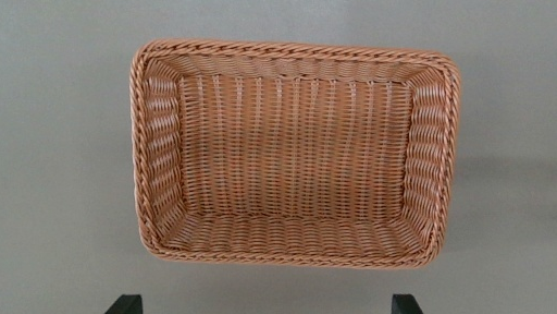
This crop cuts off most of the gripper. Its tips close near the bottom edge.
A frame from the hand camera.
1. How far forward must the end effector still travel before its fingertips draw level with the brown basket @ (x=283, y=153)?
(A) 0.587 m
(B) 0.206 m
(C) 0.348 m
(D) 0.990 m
(C) 0.348 m
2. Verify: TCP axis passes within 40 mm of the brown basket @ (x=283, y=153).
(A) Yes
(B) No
(A) Yes
